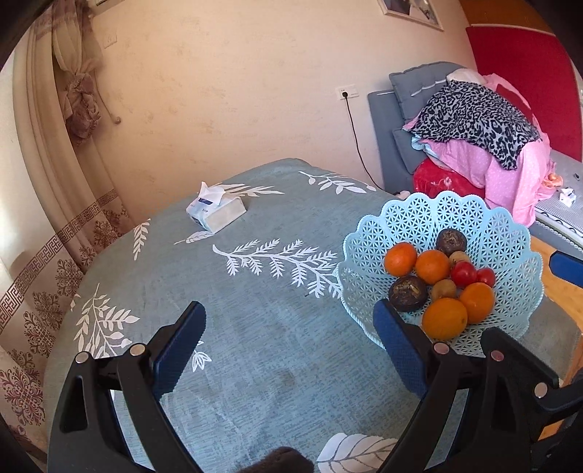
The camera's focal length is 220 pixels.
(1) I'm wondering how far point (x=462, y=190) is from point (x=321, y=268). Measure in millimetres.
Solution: about 1209 mm
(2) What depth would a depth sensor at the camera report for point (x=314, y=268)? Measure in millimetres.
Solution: about 290 mm
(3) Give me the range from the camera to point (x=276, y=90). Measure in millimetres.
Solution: about 1082 mm
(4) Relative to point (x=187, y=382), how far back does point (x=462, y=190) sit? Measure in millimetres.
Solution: about 781 mm
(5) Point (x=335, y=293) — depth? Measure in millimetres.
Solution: about 247 mm
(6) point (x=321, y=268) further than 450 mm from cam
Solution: no
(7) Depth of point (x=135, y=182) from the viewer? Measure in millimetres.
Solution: about 988 mm
